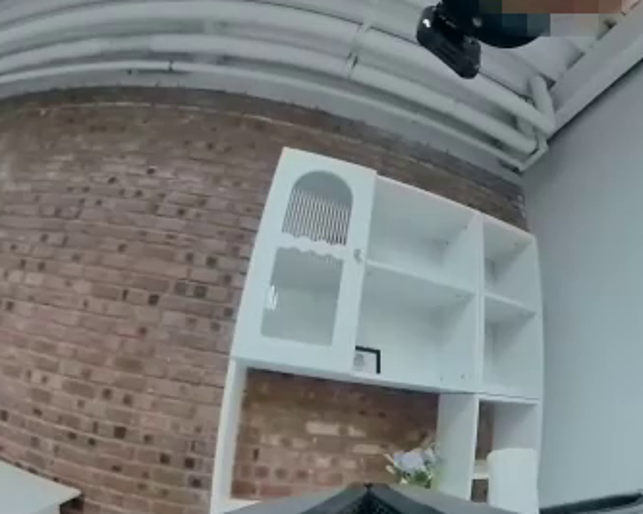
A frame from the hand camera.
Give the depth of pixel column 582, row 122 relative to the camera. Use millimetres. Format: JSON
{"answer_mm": 1244}

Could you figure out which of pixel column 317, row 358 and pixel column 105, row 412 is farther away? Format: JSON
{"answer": "pixel column 105, row 412"}

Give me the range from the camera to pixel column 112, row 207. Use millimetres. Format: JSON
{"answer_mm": 1123}

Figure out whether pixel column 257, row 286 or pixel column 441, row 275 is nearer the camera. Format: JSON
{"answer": "pixel column 257, row 286"}

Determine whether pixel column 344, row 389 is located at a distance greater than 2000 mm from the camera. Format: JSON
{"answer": false}

